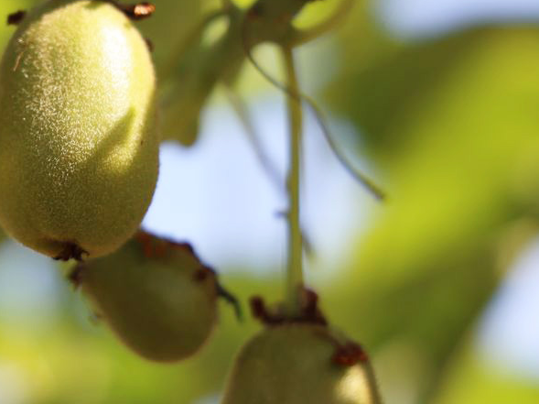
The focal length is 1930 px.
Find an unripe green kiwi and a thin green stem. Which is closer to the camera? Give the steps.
Unripe green kiwi: pixel (72, 130), depth ≈ 36.3 cm
Thin green stem: pixel (294, 188), depth ≈ 43.5 cm
Comparison: 36.3 < 43.5
Closer: unripe green kiwi
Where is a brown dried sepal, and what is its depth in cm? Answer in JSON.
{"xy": [286, 317], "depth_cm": 41.8}
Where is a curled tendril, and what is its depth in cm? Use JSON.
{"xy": [317, 119], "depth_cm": 43.5}
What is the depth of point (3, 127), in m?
0.367
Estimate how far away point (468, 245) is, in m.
0.627
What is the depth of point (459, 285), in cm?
60.5
